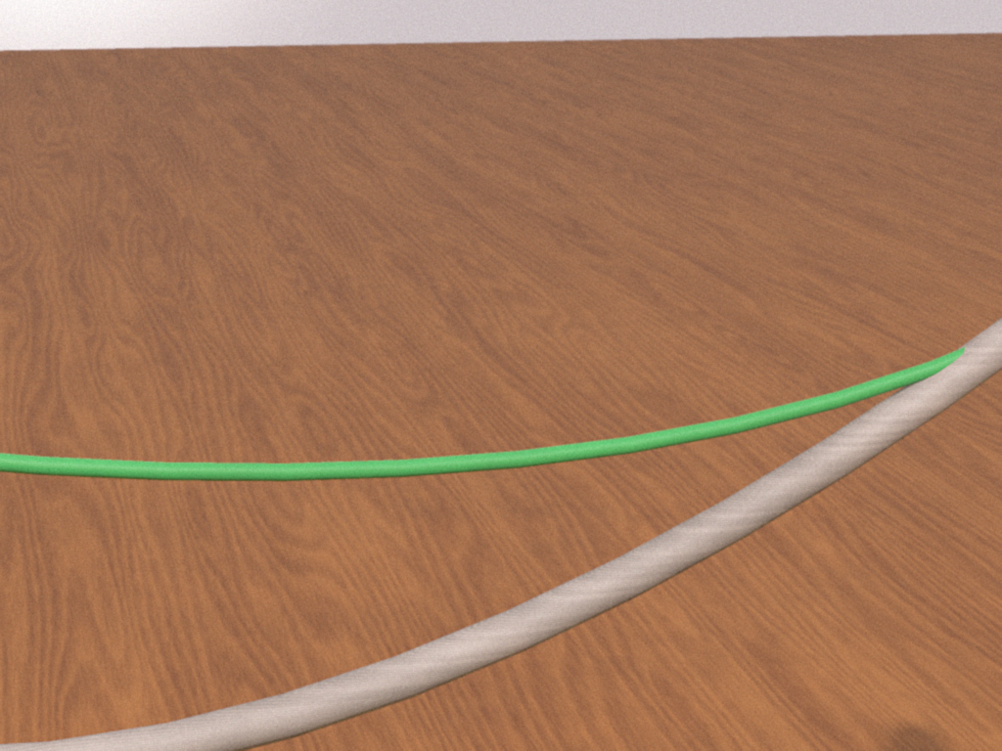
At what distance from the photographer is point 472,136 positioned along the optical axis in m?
3.330

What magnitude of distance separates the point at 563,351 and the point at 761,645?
72.3cm

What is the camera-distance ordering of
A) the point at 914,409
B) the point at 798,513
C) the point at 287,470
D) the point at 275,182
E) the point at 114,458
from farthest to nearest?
the point at 275,182, the point at 114,458, the point at 798,513, the point at 914,409, the point at 287,470

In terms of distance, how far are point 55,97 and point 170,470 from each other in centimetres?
326.4

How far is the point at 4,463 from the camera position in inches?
22.56

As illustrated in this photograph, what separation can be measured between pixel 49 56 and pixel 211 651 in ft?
10.498

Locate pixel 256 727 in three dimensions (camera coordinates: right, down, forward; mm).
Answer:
(-49, 70, 600)

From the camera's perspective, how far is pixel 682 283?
230.9 centimetres

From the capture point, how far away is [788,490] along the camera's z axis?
638mm

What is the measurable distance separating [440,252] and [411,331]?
37.2 cm

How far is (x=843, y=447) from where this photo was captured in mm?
642

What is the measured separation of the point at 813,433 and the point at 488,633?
45.48 inches

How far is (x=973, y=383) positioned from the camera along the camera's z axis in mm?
651

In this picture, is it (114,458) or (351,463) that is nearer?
(351,463)

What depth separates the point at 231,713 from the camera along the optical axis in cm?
60.0

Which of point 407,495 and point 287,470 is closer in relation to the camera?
point 287,470

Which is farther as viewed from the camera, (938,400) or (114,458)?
(114,458)

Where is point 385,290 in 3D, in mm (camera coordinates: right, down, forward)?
(-88, -64, 2277)

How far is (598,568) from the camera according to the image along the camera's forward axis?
0.629m

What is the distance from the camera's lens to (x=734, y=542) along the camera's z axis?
0.636 meters

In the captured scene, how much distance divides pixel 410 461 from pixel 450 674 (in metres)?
0.045

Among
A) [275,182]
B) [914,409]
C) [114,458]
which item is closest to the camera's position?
[914,409]

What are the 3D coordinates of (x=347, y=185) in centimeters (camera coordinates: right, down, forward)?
(-14.8, -18.4, 290.7)
